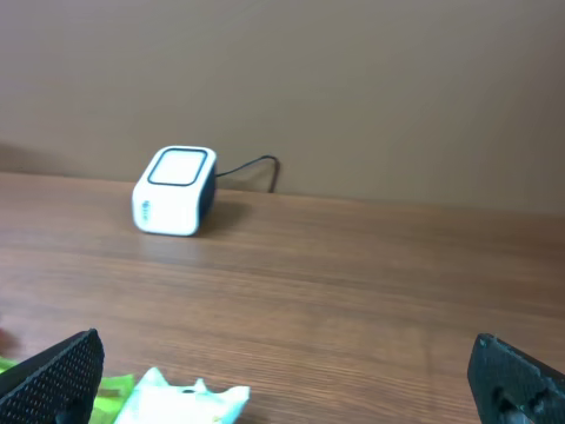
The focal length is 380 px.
Which direction, left or right, aligns the end effector with the white barcode scanner? Answer in JSON.
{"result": "left"}
From this vantage point, how far off is the white barcode scanner? Answer in centimeters. Answer in JSON.
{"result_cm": 49.4}
